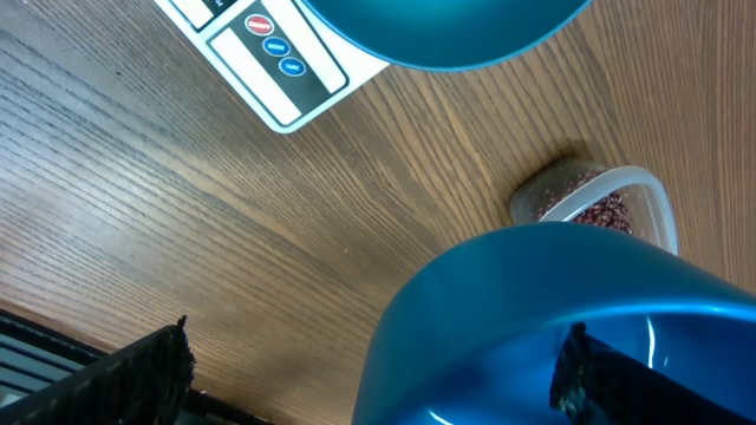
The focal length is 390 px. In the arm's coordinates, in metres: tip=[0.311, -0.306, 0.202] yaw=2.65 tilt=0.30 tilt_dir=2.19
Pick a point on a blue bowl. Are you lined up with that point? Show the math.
Blue bowl: pixel (429, 34)
Where the gripper would land: (299, 106)
Offset right in the image ≈ 0.062 m
Offset up in the image ≈ 0.050 m
Image right, in the arm's axes = (cos(yaw), sin(yaw)) = (cos(2.65), sin(2.65)) = (-0.882, 0.472)
Image up, in the arm's axes = (-sin(yaw), cos(yaw)) = (-0.472, -0.882)
Move = offset right · image right + offset up · image up = 0.062 · (-0.882, 0.472) + 0.050 · (-0.472, -0.882) = (-0.078, -0.015) m
New position = tip + move = (0.311, -0.306) + (-0.078, -0.015) = (0.233, -0.321) m
Distance to move = √((-0.078)² + (-0.015)²) = 0.079 m
Lined up (within 0.02 m)? 0.079 ≥ 0.02, so no
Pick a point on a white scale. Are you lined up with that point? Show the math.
White scale: pixel (289, 65)
Where the gripper would land: (299, 106)
Offset right in the image ≈ -0.004 m
Offset up in the image ≈ 0.026 m
Image right, in the arm's axes = (cos(yaw), sin(yaw)) = (cos(2.65), sin(2.65)) = (-0.882, 0.472)
Image up, in the arm's axes = (-sin(yaw), cos(yaw)) = (-0.472, -0.882)
Move = offset right · image right + offset up · image up = -0.004 · (-0.882, 0.472) + 0.026 · (-0.472, -0.882) = (-0.009, -0.025) m
New position = tip + move = (0.311, -0.306) + (-0.009, -0.025) = (0.302, -0.331) m
Distance to move = √((-0.009)² + (-0.025)²) = 0.027 m
Lined up (within 0.02 m)? 0.027 ≥ 0.02, so no
